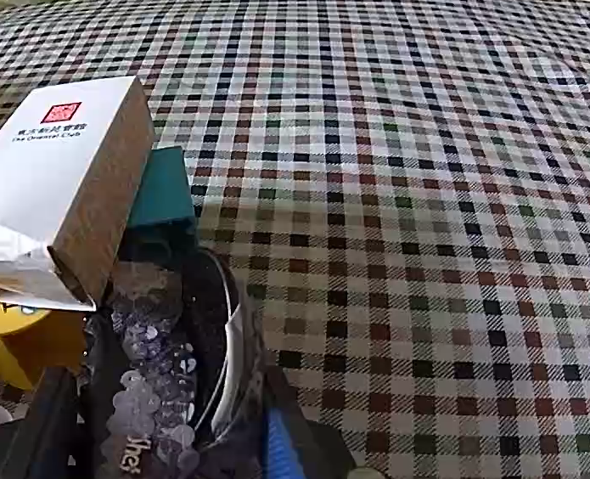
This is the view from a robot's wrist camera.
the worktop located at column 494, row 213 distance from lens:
7.9 in
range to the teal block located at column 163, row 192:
6.1 in
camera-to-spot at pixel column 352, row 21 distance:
12.8 in
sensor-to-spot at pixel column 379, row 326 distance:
6.4 in
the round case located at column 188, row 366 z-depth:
4.3 in
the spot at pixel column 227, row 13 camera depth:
13.0 in
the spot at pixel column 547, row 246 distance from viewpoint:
7.5 in
